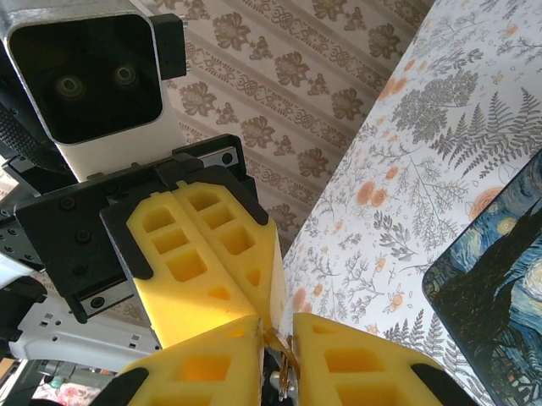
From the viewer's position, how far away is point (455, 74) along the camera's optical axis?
1.413 ft

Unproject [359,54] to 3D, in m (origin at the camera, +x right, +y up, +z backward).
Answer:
(0.175, 0.302, -0.668)

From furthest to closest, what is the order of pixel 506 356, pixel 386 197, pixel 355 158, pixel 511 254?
pixel 355 158 > pixel 386 197 > pixel 511 254 > pixel 506 356

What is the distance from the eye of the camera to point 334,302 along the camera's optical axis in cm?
44.7

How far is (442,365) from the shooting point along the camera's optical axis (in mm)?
270

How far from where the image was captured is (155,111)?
133 millimetres

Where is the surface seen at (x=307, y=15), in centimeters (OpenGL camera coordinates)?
(6.6, 36.1, -63.3)

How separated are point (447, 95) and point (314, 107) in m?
0.302

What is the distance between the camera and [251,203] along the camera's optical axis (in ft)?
0.407

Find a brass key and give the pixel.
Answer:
[286,359]

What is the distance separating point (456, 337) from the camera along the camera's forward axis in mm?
191

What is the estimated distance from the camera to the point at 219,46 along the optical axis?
0.627 meters

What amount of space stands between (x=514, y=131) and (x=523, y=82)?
0.058m

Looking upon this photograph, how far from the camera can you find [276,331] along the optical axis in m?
0.095

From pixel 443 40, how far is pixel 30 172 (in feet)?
1.804

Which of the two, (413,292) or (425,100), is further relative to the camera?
(425,100)

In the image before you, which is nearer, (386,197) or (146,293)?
(146,293)

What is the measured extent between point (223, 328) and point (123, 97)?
0.300 feet
